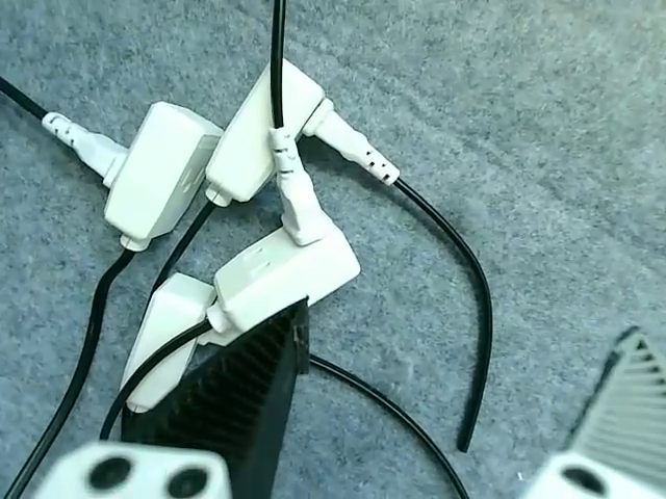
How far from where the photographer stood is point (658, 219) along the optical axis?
6.98 inches

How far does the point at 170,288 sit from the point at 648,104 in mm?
189

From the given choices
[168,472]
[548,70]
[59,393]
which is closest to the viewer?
[168,472]

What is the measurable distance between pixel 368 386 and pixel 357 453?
3.4cm

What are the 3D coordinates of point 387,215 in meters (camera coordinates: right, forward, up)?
(0.022, 0.188, 0.014)

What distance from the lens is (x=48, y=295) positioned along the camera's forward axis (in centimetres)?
21.0

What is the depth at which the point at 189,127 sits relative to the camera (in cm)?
16.0

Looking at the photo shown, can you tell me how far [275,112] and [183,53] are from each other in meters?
0.062

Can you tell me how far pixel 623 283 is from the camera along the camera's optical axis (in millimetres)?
183

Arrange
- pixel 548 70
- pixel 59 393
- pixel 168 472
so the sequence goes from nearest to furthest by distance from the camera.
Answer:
pixel 168 472 → pixel 548 70 → pixel 59 393

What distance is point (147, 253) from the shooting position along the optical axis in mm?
201

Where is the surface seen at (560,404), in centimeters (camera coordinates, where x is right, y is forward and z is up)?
(9.4, 19.5, -6.4)

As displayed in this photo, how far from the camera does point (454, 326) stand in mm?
193

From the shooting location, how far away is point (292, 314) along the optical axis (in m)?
0.121

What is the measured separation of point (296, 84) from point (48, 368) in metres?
0.173

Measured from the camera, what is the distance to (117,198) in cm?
16.8

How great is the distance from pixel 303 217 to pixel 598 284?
119mm

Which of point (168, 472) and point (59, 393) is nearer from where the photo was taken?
point (168, 472)

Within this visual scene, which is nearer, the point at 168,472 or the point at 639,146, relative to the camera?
the point at 168,472

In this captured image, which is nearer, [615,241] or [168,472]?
[168,472]

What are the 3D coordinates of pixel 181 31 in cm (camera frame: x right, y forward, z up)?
(-5.8, 18.1, 8.4)

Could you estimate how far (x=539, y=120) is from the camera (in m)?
0.176

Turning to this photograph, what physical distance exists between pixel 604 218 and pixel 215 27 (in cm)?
16.5
